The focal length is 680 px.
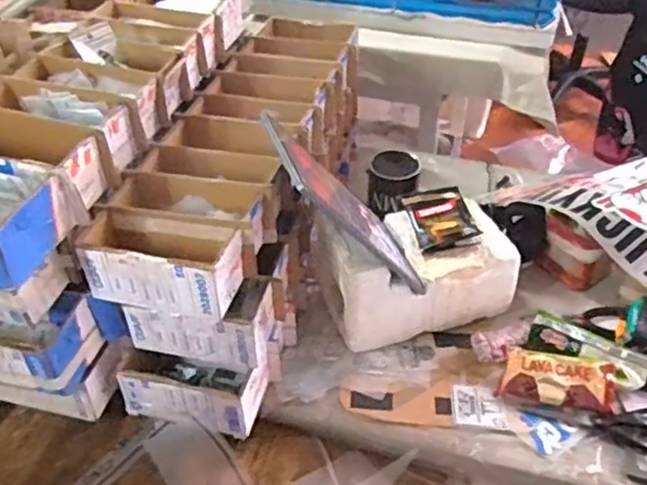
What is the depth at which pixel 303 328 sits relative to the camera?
3.011 ft

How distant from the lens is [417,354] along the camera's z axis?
0.882 m

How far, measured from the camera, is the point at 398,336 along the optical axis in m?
0.870

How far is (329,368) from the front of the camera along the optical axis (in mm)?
867

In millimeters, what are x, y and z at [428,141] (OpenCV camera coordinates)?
(235, -227, 1525)

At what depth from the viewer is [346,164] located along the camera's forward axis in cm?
111.3

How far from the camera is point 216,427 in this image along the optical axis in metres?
0.779

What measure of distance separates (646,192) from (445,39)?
1.660ft

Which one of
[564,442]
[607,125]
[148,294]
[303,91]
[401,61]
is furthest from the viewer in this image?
[607,125]

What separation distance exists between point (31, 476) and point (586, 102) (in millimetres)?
2446

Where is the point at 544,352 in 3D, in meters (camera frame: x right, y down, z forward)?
(0.276, 0.137, 0.847)

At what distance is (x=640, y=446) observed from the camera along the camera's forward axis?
0.770m

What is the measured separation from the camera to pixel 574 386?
0.818 meters

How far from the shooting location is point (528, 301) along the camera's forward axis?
3.221 ft

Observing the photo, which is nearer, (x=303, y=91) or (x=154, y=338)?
(x=154, y=338)

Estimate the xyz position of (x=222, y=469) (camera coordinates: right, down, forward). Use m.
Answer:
(-0.118, 0.265, 0.792)

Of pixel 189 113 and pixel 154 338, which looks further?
pixel 189 113

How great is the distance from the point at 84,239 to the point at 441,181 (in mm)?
659

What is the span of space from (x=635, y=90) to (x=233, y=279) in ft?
3.559

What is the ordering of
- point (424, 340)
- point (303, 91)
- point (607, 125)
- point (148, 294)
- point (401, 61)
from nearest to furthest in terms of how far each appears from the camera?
point (148, 294), point (424, 340), point (303, 91), point (401, 61), point (607, 125)

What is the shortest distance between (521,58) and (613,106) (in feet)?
1.431

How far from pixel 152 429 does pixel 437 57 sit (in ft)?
2.698

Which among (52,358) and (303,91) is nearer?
(52,358)
